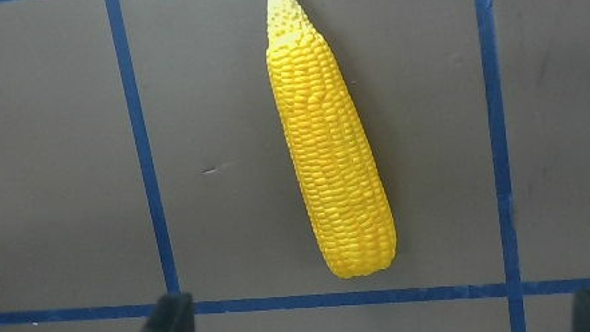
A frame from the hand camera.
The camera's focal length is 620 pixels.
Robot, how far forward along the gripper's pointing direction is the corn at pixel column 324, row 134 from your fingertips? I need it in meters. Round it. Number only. 0.20
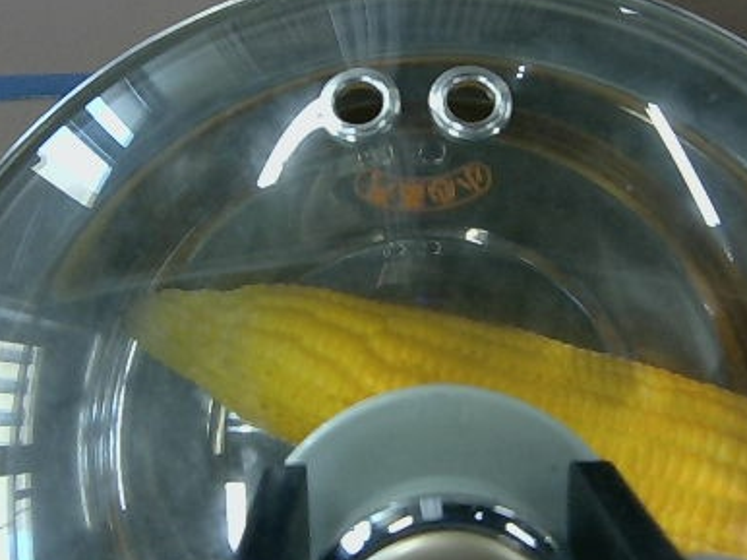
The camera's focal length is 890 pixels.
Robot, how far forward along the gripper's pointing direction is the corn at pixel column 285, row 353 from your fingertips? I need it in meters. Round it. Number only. 0.07
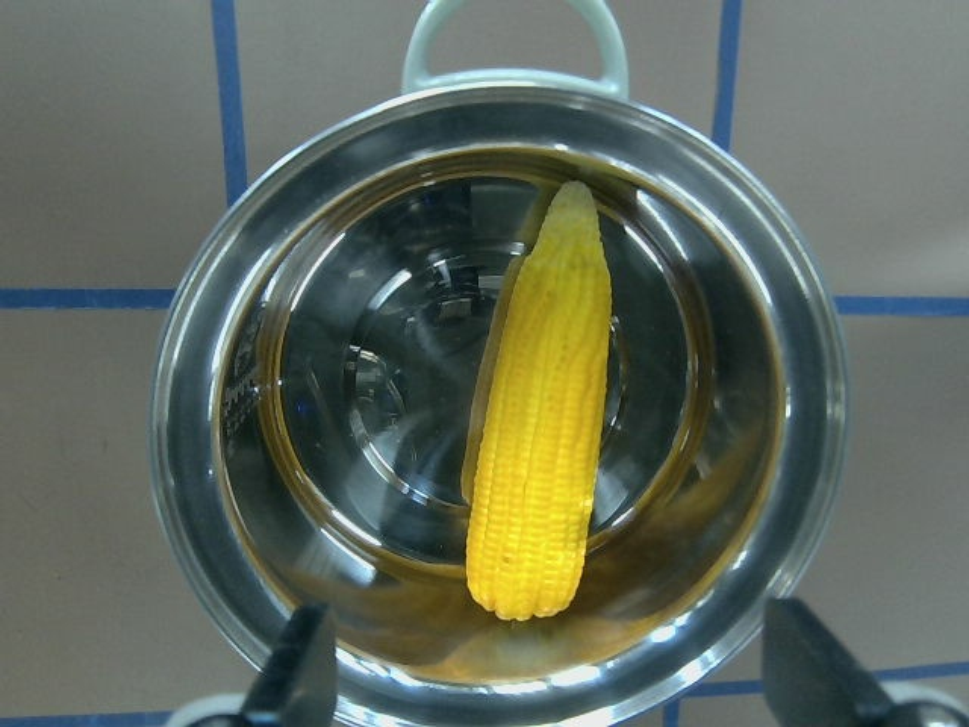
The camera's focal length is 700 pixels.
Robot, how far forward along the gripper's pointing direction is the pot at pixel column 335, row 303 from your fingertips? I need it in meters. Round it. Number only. 0.15
